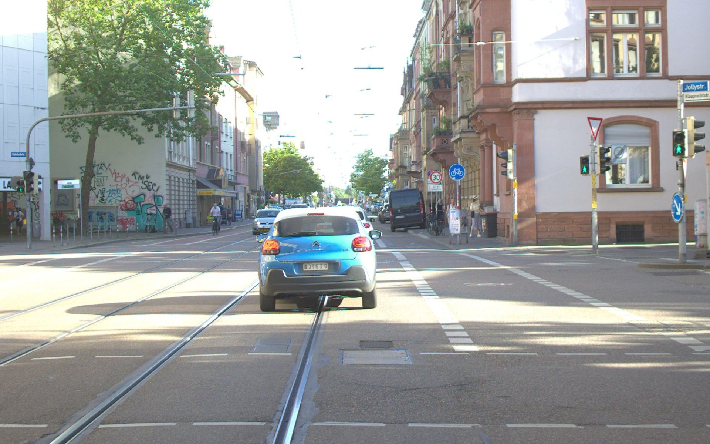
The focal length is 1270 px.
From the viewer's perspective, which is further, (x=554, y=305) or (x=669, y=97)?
(x=669, y=97)

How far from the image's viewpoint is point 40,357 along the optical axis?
13.2 metres

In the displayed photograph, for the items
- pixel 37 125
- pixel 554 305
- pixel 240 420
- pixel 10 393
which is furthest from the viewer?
pixel 37 125

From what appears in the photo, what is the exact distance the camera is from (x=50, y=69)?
63.8 m

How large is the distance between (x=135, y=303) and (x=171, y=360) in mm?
7864

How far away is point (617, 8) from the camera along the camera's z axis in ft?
143

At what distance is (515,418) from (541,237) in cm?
3447

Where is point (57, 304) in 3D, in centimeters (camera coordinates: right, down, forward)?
(-477, 140, 2048)

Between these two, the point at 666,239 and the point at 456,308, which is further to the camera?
the point at 666,239

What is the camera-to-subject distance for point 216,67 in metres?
70.9

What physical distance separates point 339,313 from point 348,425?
29.7 feet

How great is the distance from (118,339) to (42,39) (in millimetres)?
51180

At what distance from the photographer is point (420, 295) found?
20501mm

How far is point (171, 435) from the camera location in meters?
8.48

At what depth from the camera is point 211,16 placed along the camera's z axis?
232 feet

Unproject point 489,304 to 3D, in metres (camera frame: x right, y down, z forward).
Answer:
(2.02, 1.27, 18.68)

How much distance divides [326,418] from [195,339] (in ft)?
18.3

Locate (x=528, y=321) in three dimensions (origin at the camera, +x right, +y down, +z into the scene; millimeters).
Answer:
(2252, 1324, 16254)

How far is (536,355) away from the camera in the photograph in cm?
1299

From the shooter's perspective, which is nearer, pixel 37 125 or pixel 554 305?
pixel 554 305

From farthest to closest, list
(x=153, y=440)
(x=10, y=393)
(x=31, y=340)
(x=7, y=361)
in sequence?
(x=31, y=340) → (x=7, y=361) → (x=10, y=393) → (x=153, y=440)

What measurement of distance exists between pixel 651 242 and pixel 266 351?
32.0 metres

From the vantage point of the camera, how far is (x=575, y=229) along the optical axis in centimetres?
4337
